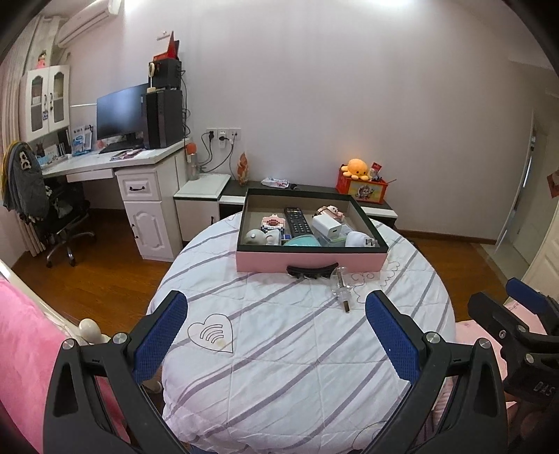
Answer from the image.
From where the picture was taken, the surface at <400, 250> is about 451 mm away.
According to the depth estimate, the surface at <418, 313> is 298 mm from the camera.
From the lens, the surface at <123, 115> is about 1135 mm away.
